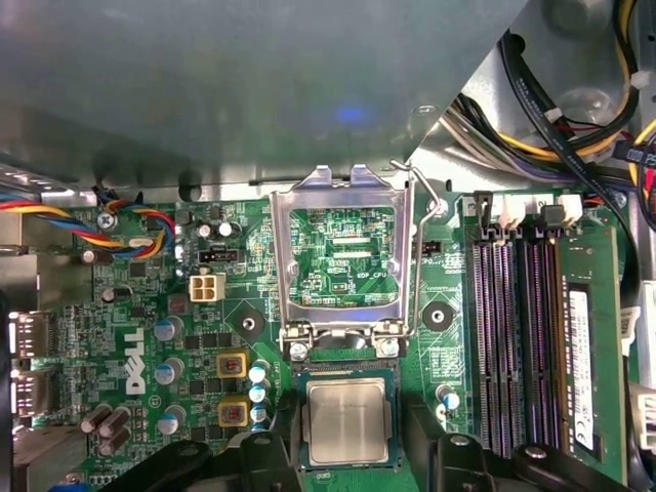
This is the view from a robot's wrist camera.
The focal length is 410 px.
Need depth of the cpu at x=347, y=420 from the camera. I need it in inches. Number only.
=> 6.1
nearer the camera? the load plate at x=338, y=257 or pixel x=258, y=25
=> pixel x=258, y=25
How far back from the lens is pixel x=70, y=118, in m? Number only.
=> 0.092
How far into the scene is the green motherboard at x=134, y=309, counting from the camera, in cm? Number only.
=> 16.1
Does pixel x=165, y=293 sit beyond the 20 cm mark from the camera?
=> No.
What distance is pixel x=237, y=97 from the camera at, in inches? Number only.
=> 3.4
